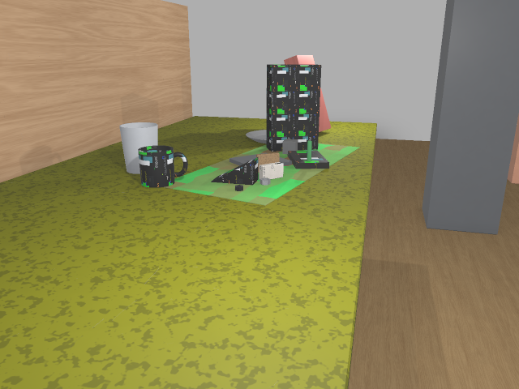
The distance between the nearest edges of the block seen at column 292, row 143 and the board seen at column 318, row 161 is 1.7 centimeters.
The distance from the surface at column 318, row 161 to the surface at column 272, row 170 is 15.4 centimeters.
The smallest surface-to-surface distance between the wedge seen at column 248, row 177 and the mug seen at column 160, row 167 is 5.6 centimeters.
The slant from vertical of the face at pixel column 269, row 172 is 0°.
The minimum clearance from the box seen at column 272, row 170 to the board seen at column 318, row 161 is 7.5 centimeters.
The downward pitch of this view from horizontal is 18°.
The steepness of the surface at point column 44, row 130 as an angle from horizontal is 90°.
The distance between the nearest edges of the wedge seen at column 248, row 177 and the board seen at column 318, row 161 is 12.8 centimeters.
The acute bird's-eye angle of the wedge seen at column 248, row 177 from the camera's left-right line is 14°.
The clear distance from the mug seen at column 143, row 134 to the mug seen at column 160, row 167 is 5.2 centimeters.
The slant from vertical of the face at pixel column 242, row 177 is 0°.
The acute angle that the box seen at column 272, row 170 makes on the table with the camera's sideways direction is 34°.
